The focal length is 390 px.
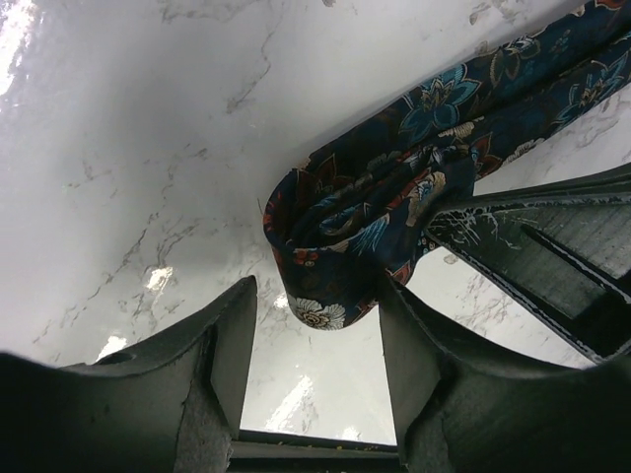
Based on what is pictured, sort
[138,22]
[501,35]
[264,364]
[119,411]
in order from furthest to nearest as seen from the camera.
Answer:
[264,364]
[501,35]
[138,22]
[119,411]

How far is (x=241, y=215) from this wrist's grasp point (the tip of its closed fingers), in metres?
0.040

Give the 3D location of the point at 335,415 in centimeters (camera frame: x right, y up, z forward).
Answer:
(0.9, -11.1, 24.0)

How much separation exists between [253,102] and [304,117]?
0.065ft

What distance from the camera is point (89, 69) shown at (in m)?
0.109

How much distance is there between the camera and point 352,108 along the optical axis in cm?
14.9

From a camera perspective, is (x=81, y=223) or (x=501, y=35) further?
(x=501, y=35)

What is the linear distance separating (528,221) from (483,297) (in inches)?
4.89

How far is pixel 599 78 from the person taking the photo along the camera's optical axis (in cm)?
16.9

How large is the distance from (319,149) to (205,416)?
10.0cm

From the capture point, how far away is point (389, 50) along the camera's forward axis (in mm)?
144

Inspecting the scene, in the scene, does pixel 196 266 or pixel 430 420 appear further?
pixel 196 266

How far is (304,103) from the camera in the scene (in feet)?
0.459

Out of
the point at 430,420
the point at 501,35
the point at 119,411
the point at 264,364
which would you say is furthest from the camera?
the point at 264,364

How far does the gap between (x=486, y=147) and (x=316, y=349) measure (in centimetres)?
12.9

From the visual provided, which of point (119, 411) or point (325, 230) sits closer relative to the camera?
point (119, 411)

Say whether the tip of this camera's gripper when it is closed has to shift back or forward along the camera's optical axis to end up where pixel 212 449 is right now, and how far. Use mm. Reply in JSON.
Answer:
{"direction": "back", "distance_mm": 61}

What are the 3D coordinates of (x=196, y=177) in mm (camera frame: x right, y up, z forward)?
(-44, 21, 136)

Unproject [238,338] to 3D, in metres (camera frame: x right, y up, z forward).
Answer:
(-0.025, -0.030, 0.115)

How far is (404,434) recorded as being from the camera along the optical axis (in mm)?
103

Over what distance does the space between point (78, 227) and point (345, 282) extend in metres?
0.091

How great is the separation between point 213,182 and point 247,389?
0.113 m

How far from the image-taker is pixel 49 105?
109mm

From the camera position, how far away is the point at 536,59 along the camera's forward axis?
0.160 metres

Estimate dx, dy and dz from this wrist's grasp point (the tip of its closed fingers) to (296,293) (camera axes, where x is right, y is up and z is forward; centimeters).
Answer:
(-0.7, -0.1, -1.5)

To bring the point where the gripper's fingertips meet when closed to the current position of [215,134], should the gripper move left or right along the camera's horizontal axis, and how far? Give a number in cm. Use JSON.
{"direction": "left", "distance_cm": 3.4}

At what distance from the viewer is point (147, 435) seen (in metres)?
0.060
